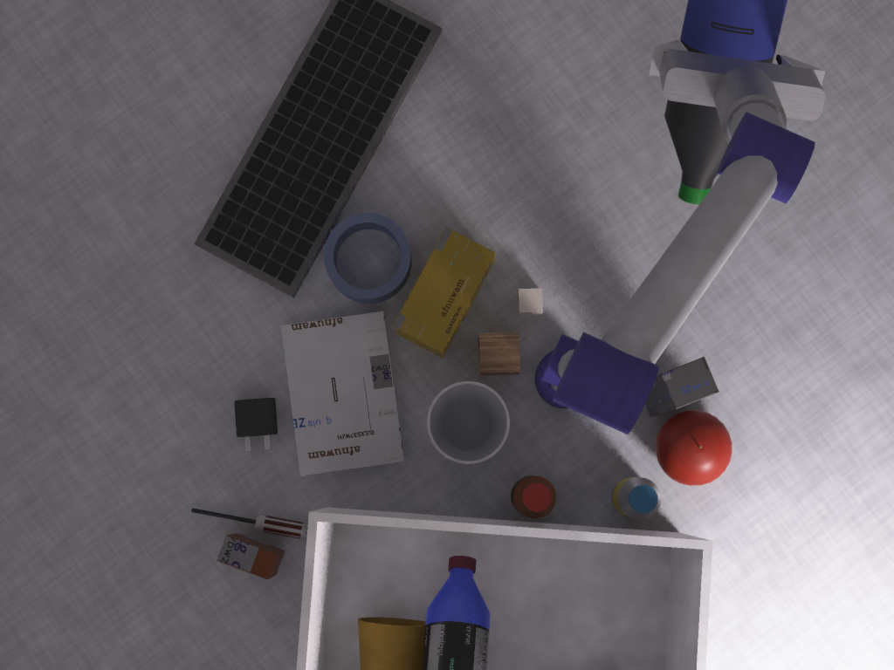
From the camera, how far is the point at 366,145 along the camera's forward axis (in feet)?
5.675

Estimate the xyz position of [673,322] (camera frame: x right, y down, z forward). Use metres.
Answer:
(0.158, -0.009, 1.046)

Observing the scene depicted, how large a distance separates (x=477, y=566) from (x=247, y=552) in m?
0.263

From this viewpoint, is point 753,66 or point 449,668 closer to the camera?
point 753,66

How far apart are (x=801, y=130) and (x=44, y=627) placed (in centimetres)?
103.7

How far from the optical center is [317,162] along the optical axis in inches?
68.04

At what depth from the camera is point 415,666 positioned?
1622 millimetres

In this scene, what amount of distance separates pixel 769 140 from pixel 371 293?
0.656 m

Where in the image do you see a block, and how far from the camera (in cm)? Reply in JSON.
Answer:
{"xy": [530, 301], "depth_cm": 170.2}

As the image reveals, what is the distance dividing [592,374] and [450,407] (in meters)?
0.716

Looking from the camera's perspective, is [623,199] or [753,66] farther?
[623,199]

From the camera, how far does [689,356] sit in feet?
5.649

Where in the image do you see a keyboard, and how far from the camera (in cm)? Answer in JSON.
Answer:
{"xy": [318, 140], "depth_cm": 173.1}

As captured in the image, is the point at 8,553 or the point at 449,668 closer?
the point at 449,668

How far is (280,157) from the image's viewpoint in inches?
68.08

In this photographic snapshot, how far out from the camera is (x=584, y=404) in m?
1.013

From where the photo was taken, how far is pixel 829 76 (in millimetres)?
1752

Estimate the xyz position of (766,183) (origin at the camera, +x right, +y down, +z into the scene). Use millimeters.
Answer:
(237, -112, 1114)

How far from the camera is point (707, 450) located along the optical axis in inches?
64.37
